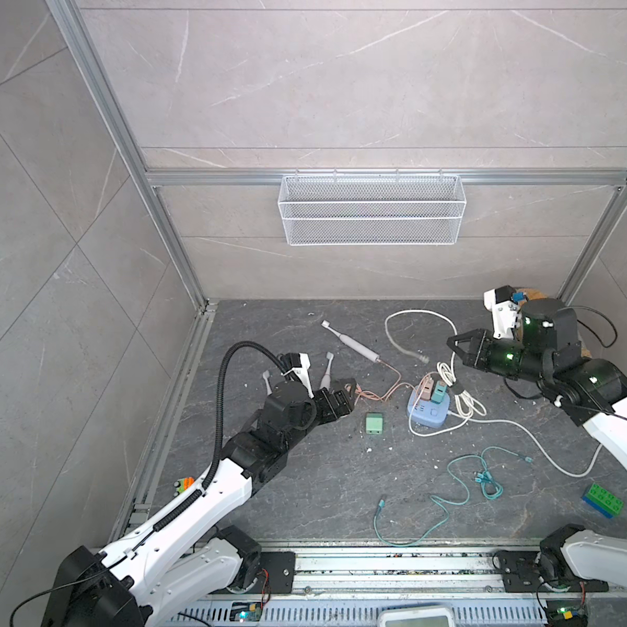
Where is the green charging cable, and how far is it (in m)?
(512, 451), 0.913 m
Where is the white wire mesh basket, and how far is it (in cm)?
(396, 215), 90.0 cm
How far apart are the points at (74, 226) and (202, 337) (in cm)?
49.0
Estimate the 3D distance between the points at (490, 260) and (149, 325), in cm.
97.3
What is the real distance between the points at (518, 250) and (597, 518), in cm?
71.3
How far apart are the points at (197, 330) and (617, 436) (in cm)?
113.8
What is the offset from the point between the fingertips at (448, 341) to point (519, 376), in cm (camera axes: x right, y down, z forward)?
8.2, 5.1, -12.5
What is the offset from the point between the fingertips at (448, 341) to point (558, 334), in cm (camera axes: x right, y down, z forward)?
10.0, -1.4, -20.7
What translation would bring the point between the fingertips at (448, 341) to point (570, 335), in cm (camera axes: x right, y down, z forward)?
12.3, -1.2, -19.5
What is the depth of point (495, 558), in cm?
76.4
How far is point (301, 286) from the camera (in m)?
1.227
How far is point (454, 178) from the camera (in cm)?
92.5
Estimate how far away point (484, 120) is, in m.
0.848
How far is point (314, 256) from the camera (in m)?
1.154
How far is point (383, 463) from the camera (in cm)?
90.0
